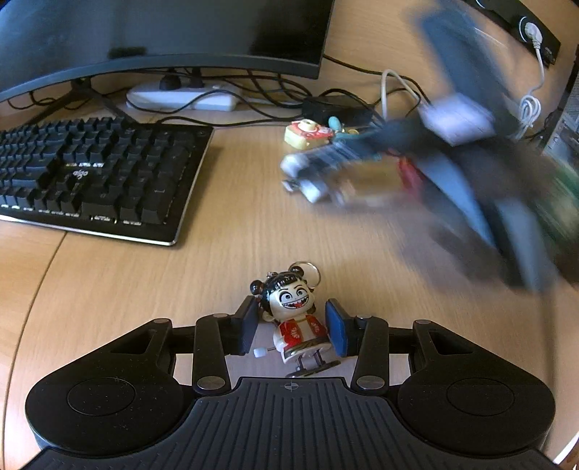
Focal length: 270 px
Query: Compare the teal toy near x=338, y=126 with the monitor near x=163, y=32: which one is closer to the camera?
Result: the monitor
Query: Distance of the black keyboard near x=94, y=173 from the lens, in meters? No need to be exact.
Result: roughly 0.19 m
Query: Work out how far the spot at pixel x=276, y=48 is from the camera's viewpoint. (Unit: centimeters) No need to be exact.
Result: roughly 25 cm
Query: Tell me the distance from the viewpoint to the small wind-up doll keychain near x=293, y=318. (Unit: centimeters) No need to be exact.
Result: roughly 13 cm
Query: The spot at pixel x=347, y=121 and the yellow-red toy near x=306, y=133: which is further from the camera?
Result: the spot at pixel x=347, y=121
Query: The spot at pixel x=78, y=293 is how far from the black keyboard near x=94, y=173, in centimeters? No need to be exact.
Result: roughly 10 cm
